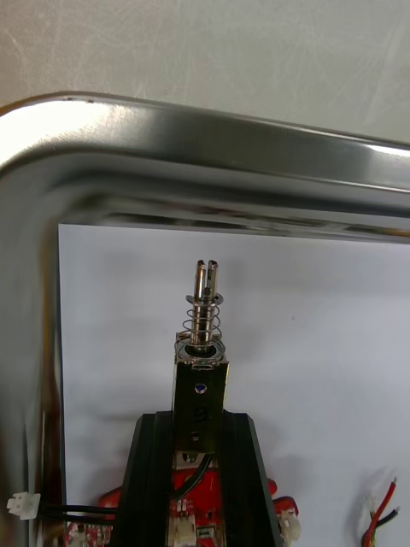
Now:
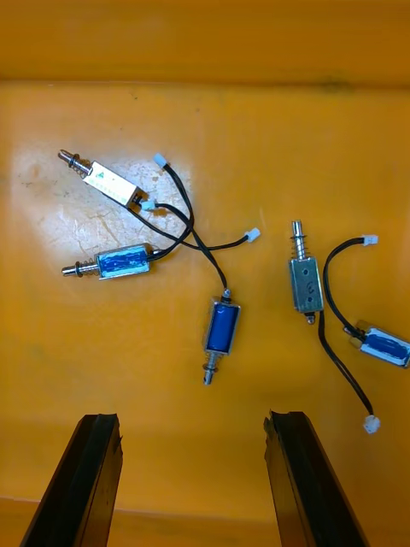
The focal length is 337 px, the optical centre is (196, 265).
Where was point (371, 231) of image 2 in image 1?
out of view
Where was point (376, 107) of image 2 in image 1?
out of view
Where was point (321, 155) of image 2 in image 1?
out of view
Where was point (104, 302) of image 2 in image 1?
out of view
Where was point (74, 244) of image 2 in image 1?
out of view
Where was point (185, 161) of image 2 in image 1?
out of view
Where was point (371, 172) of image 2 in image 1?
out of view
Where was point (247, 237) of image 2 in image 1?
out of view
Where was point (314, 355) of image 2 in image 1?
out of view
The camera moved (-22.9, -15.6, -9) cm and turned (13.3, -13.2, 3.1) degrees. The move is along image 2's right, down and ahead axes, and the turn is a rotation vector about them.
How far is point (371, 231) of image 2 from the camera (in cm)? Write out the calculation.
In image 1: out of view, so can't triangulate
Depth by eye ~ 19.6 cm
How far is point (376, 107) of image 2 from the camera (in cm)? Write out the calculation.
In image 1: out of view, so can't triangulate
Depth by eye ~ 19.3 cm
